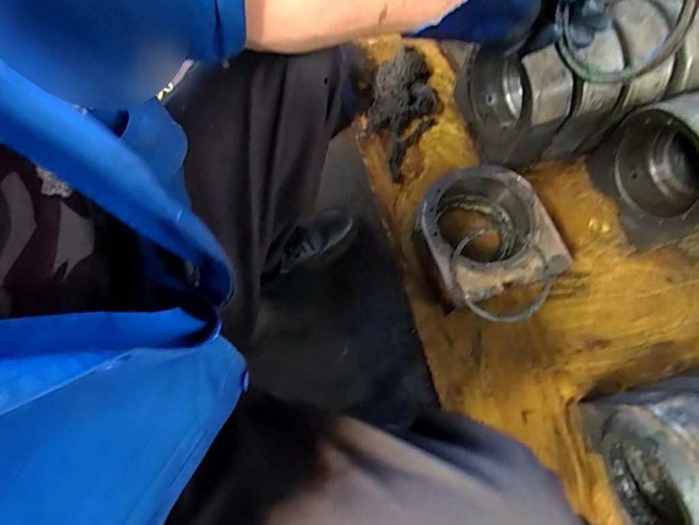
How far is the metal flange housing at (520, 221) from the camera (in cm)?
77.7
